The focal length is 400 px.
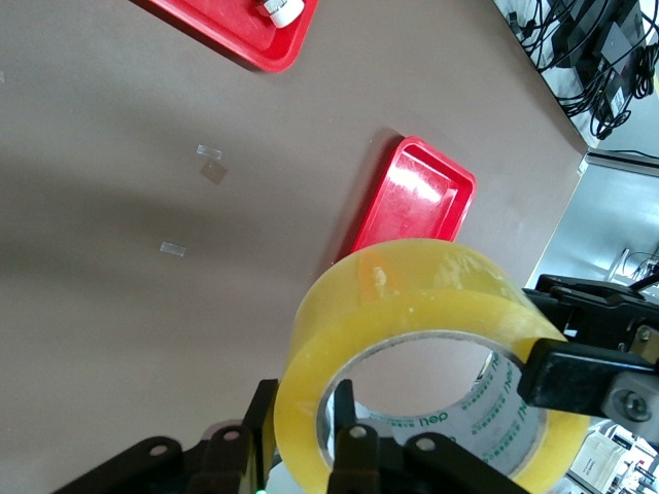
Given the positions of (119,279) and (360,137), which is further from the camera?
(360,137)

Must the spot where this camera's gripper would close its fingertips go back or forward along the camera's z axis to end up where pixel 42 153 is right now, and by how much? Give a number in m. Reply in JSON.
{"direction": "forward", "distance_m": 0.234}

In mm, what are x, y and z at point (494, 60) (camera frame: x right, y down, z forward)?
(315, -372, 770)

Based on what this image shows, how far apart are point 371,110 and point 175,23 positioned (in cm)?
31.2

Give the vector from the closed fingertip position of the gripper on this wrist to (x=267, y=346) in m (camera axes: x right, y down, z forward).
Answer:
(-0.103, 0.102, 0.525)

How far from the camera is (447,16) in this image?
2.153 feet

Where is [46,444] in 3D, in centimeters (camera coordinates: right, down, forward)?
(-37.1, 25.0, 51.4)

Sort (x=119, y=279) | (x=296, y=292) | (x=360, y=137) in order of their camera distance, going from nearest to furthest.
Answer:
(x=119, y=279)
(x=360, y=137)
(x=296, y=292)

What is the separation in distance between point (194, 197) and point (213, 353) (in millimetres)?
257

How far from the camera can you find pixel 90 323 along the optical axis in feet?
1.606

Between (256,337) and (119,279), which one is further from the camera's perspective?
(256,337)

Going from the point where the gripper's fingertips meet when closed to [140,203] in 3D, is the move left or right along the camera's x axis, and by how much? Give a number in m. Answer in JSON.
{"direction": "left", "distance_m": 0.219}

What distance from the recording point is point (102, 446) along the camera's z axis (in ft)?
1.851

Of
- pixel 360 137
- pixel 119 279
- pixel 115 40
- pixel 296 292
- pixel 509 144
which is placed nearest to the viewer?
pixel 115 40

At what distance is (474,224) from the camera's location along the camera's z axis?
0.950 m

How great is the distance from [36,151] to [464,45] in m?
0.672

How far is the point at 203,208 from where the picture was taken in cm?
52.4

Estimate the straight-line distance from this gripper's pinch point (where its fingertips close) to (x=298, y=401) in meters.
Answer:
0.036

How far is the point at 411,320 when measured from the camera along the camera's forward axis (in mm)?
121

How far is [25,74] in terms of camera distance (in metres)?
0.369

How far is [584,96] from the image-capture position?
40.10 inches

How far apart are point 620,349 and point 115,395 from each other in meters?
0.589

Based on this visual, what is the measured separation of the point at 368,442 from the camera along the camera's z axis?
4.42 inches

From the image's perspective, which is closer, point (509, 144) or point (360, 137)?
point (360, 137)

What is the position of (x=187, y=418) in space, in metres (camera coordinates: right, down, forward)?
(-0.234, 0.270, 0.641)

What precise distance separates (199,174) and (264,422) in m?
0.429

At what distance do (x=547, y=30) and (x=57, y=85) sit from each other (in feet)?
2.961
